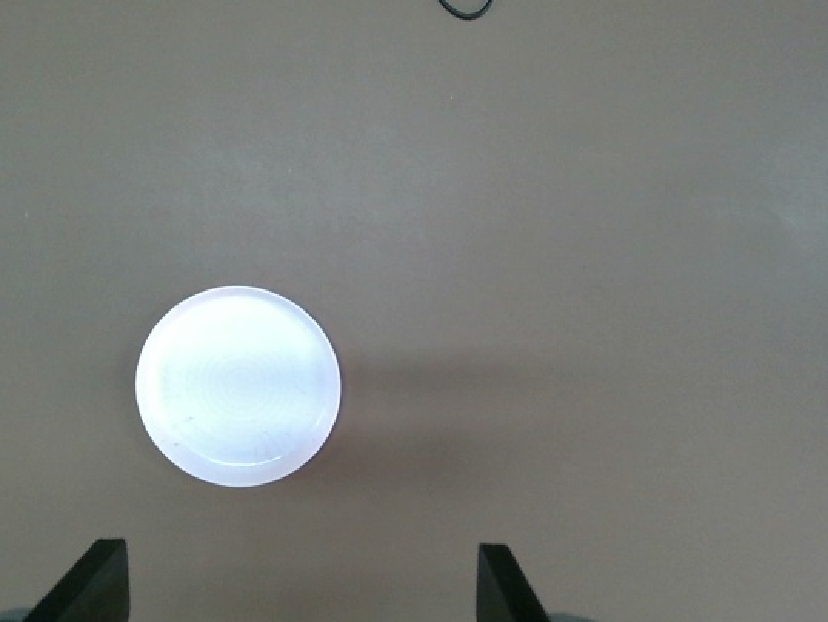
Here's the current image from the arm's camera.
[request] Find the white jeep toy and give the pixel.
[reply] I'd need a view that shows the white jeep toy, and this one doesn't.
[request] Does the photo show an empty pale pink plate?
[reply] yes
